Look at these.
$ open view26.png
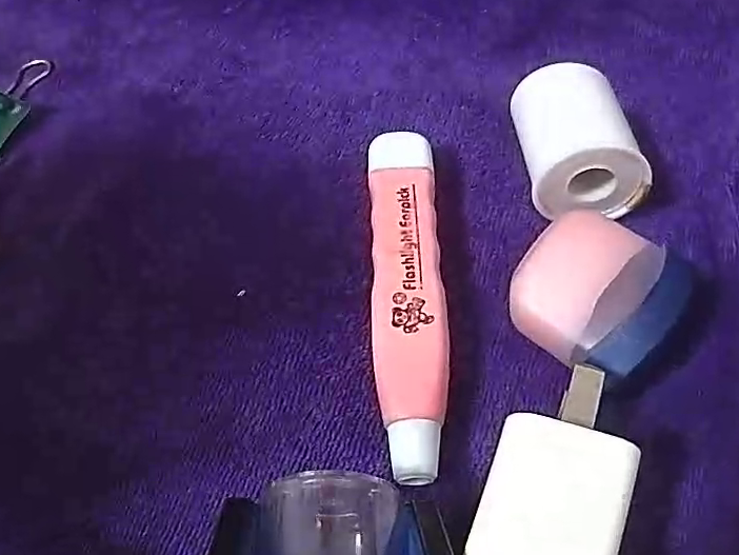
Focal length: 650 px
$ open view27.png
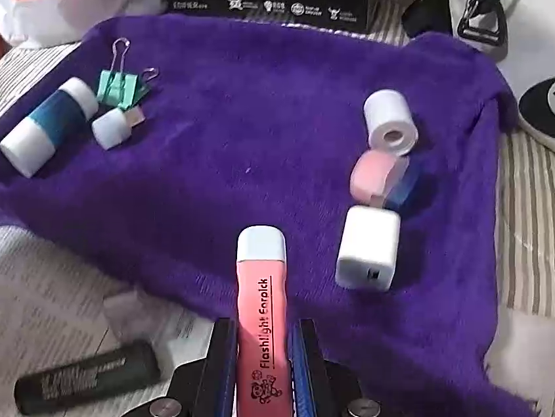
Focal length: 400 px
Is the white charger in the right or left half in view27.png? right
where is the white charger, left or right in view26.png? right
